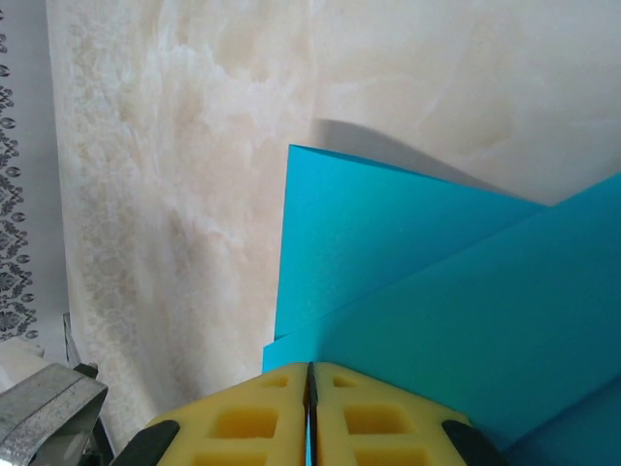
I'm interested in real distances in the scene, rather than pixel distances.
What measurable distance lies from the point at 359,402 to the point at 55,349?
647mm

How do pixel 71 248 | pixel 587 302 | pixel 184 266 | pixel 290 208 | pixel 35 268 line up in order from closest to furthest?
pixel 587 302 → pixel 290 208 → pixel 184 266 → pixel 71 248 → pixel 35 268

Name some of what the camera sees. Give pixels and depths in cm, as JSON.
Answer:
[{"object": "bench", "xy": [175, 146], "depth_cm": 16.5}, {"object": "paper sheet", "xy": [437, 291], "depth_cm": 6.6}]

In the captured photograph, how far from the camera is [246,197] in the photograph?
0.402ft

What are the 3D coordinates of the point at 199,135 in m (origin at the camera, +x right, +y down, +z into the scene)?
(-0.042, -0.039, 0.145)

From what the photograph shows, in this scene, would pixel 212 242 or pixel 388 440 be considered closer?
pixel 388 440

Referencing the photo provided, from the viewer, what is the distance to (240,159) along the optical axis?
123 mm

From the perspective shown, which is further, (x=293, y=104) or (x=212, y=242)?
(x=212, y=242)

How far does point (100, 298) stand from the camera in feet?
1.099

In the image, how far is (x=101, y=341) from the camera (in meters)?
0.352

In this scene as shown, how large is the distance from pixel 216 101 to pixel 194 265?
0.224ft

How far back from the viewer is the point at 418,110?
7.2 cm

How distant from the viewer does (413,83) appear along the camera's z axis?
72 mm

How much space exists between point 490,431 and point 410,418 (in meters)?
0.012

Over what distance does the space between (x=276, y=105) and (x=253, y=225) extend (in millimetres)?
37

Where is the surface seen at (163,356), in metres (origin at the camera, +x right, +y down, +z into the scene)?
(-0.081, 0.066, 0.210)

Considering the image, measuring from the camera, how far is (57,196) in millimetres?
509

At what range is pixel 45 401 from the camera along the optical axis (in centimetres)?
12.4
